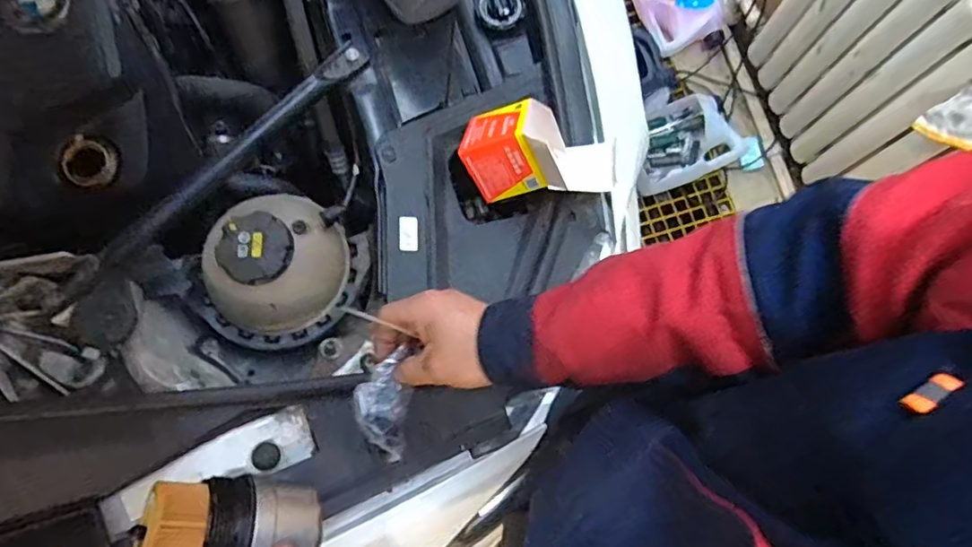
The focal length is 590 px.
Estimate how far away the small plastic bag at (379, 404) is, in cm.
50.8
